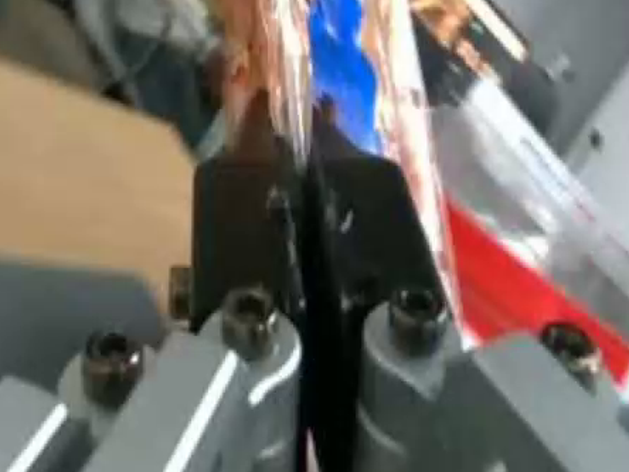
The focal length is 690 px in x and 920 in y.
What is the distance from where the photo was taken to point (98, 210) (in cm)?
70.7

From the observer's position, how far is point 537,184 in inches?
26.49

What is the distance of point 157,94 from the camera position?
204.0 centimetres

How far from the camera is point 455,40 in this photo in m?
1.705

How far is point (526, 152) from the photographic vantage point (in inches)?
26.19

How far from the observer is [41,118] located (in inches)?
28.81

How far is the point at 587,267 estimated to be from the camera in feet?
2.149

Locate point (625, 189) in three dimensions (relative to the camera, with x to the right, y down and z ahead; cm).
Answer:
(224.5, -27.3, 532.9)

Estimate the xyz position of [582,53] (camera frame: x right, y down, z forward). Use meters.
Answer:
(2.061, -1.075, 5.544)

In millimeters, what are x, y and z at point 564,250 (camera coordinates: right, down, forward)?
(225, 8, 665)

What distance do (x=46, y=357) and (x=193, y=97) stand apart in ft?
5.081

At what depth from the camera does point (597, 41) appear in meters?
5.495

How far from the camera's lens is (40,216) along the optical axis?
0.618m
